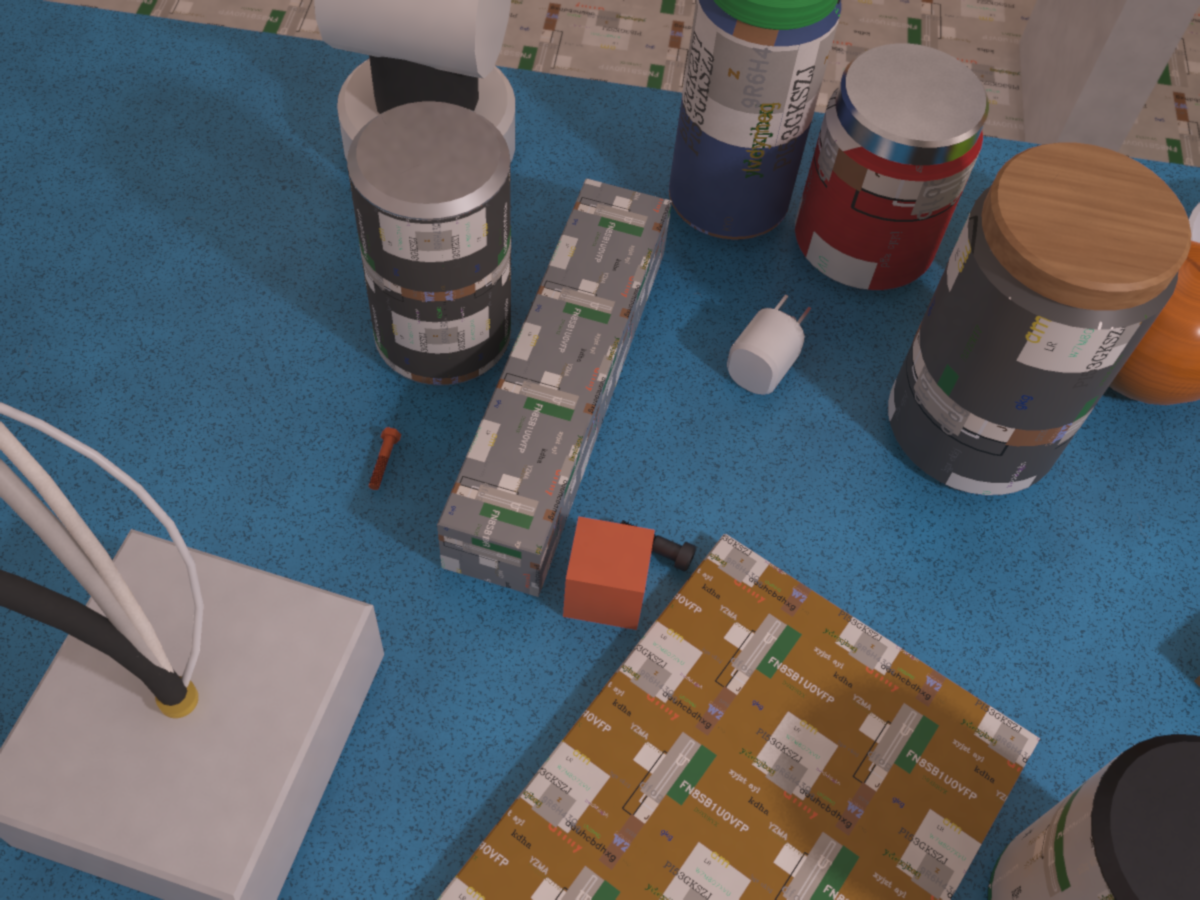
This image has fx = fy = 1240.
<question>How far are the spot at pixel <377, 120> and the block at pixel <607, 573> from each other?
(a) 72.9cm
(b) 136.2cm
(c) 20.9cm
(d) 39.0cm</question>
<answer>(c)</answer>
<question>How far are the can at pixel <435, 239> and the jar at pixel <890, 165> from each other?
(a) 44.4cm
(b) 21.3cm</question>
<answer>(b)</answer>
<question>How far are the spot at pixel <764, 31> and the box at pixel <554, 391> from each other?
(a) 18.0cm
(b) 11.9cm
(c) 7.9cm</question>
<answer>(a)</answer>
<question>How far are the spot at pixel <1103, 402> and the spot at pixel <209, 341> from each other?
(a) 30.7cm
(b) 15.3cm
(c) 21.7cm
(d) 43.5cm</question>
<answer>(d)</answer>
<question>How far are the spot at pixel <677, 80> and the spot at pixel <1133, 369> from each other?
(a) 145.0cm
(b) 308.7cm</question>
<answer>(a)</answer>
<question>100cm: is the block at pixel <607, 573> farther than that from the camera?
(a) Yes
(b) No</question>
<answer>(b)</answer>
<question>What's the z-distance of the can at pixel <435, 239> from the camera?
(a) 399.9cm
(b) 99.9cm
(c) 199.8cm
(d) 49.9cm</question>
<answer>(d)</answer>
